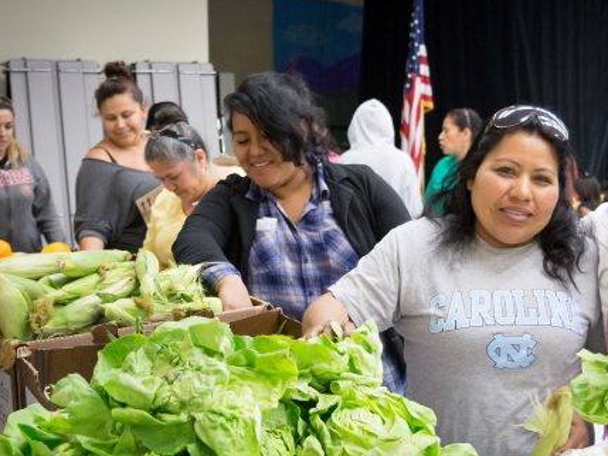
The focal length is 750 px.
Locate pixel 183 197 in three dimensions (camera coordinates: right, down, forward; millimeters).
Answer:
(-364, -92, 2331)

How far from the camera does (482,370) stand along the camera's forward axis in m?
1.40

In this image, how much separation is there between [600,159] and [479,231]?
806 centimetres

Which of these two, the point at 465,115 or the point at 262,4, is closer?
the point at 465,115

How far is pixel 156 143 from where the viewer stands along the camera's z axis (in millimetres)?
2283

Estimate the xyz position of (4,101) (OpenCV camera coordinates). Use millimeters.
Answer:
(-1344, -572, 3549)

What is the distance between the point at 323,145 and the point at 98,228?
4.34 ft

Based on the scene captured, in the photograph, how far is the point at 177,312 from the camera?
1396 millimetres

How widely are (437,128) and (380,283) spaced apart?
7.52 meters

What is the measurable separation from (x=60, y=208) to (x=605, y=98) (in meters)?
6.75

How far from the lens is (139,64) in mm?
4855

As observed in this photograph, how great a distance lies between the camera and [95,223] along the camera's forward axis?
295 centimetres

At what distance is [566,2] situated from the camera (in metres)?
8.18

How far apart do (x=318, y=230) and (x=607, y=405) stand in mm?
980

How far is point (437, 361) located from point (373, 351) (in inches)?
17.7

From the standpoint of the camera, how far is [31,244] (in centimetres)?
373

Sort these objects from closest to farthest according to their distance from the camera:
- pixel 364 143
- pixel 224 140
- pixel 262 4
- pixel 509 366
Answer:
pixel 509 366 < pixel 364 143 < pixel 224 140 < pixel 262 4

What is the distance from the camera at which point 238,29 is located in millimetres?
8846

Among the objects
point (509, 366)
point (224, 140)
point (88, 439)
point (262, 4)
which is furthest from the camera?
point (262, 4)

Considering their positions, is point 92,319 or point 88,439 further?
point 92,319

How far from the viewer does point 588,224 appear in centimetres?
157

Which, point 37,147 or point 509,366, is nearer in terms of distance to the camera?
point 509,366

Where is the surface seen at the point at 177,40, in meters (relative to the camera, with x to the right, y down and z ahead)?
(-0.83, -1.25, 5.11)
